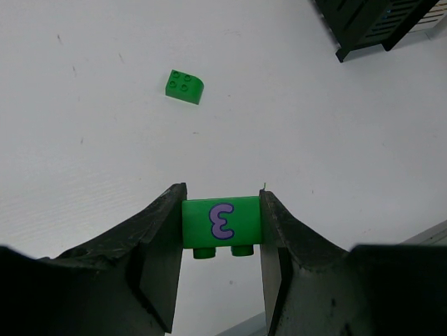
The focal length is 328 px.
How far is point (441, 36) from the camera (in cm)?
60.6
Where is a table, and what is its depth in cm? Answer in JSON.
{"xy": [70, 165], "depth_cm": 39.3}
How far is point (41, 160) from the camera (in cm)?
38.9
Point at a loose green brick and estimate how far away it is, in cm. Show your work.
Location: (184, 85)
Edges: (167, 81), (202, 92)
Size in the image = √((202 - 167)² + (92 - 81)²) = 37 px
Actual size ≈ 4.8 cm
Distance = focal length · actual size / size in the image = 328 · 4.8 / 37 = 42.6 cm
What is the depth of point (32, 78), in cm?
42.0
